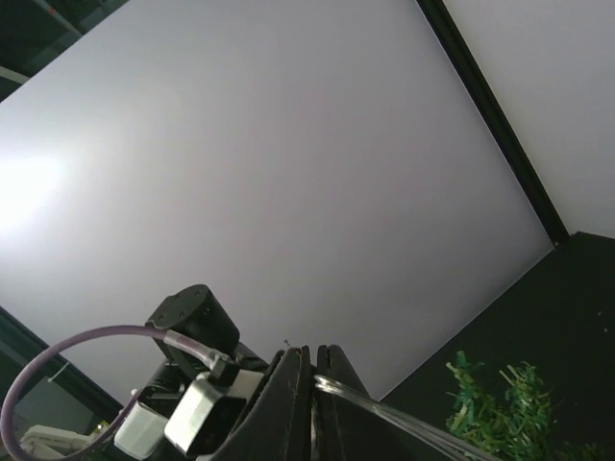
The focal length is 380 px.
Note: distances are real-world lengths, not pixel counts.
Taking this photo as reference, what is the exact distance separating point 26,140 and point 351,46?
622 mm

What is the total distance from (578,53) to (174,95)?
675mm

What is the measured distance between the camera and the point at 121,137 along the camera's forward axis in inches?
26.86

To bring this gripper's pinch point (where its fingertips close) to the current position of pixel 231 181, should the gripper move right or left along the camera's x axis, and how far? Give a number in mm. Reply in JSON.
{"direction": "left", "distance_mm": 145}

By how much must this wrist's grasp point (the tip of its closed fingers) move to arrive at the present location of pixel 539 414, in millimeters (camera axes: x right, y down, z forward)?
(136, 75, 124)

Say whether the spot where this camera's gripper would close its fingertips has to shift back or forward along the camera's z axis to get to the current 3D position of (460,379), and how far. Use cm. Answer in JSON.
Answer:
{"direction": "forward", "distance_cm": 8.5}

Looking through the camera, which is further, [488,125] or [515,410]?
[488,125]

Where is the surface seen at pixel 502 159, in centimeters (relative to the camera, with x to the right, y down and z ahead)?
(45.9, -16.6, 86.4)

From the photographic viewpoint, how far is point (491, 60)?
0.739 m

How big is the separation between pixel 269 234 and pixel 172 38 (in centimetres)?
40.4

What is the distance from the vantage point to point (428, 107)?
0.800 m

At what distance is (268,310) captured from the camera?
2.660 feet

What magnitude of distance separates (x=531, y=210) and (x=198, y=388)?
92.3 centimetres

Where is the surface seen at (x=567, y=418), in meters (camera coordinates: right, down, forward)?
(0.417, 0.295, 0.588)

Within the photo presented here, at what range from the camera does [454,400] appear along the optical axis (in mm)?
741

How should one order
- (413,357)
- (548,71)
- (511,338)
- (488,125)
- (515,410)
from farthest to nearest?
(413,357) → (488,125) → (511,338) → (548,71) → (515,410)

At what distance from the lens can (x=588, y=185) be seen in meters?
0.749

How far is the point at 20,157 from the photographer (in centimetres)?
65.4

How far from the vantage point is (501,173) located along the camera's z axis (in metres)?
0.869

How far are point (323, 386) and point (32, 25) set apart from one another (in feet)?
13.063

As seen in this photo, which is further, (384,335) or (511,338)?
(384,335)

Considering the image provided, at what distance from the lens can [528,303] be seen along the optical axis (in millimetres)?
807

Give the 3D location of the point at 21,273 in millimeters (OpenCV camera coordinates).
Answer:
(-525, 77, 692)

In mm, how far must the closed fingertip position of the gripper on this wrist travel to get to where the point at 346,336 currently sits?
801

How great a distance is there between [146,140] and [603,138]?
814 millimetres

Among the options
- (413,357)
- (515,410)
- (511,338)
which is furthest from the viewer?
(413,357)

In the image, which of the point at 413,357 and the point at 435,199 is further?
the point at 413,357
